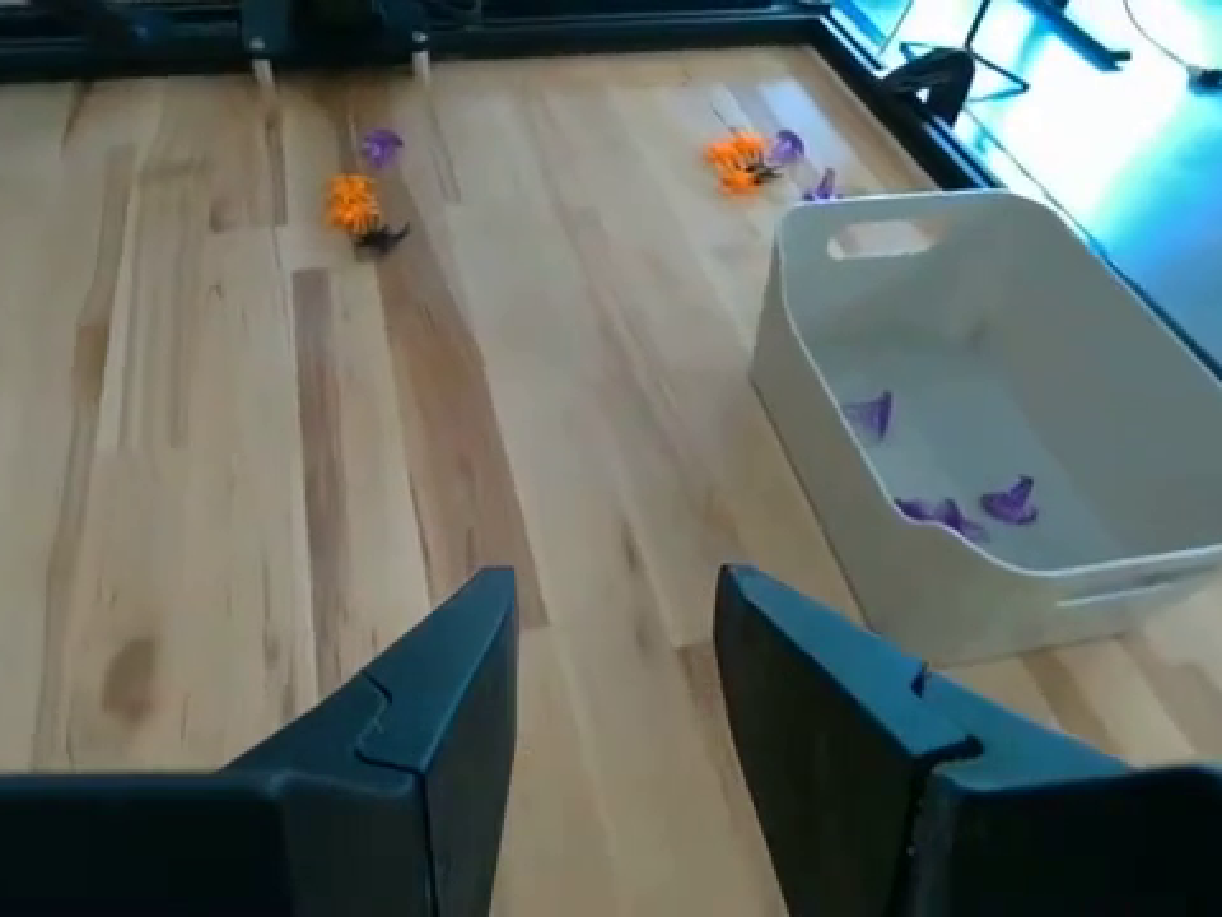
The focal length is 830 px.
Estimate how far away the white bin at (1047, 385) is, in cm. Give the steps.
Physical span ≈ 20.1 cm
Edge pixels: (914, 197), (1128, 625)
Span in the image = sqrt((1128 - 914)^2 + (625 - 197)^2) = 479 px
Depth = focal length * physical span / span in the image = 830 * 20.1 / 479 = 34.8 cm
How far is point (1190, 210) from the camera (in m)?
2.169
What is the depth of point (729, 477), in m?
0.371
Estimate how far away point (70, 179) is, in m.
0.477
